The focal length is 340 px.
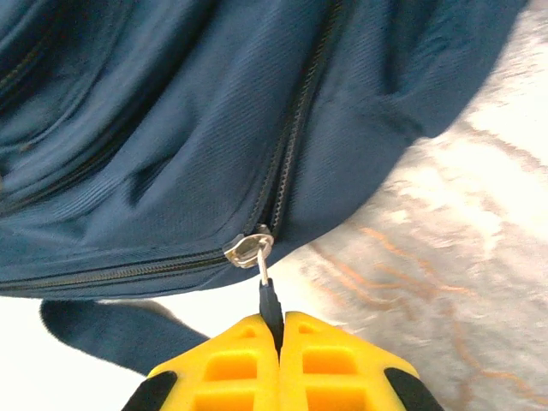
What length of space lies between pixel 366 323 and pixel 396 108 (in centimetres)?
7.8

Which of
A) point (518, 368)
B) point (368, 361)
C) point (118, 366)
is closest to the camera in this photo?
point (368, 361)

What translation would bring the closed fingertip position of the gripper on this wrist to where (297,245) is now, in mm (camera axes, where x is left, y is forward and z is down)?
(-7, 35, -20)

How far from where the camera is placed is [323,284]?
0.134m

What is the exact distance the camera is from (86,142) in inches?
5.67

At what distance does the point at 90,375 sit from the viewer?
16.4cm

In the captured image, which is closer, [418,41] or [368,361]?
[368,361]

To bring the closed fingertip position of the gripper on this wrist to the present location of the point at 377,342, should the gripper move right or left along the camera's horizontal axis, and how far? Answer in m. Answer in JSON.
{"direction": "right", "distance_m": 0.036}

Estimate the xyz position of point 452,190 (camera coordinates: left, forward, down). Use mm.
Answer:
(-66, 124, -5)

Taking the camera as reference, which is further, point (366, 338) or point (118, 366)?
point (118, 366)

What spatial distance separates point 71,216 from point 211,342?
10.1cm

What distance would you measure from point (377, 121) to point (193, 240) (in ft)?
0.254

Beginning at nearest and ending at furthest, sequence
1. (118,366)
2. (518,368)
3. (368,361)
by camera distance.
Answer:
1. (368,361)
2. (518,368)
3. (118,366)

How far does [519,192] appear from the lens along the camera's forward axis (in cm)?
11.6

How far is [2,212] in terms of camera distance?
0.512 ft

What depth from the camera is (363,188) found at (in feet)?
0.402

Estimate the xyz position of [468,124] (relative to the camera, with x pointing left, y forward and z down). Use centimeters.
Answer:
(-7.4, 12.6, -3.1)

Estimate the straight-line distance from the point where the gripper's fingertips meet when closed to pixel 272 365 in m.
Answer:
0.028

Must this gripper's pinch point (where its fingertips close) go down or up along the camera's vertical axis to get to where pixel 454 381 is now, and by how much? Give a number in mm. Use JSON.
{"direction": "down", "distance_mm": 24}

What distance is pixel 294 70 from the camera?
0.342 ft

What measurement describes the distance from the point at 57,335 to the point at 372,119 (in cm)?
18.2

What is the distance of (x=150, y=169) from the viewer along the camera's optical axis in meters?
0.129

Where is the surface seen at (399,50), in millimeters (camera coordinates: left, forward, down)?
(-42, 114, -53)

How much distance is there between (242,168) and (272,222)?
2.2 centimetres

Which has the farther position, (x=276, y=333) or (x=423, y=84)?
(x=423, y=84)

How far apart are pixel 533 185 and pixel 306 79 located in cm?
8.7

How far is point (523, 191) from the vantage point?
0.115 metres
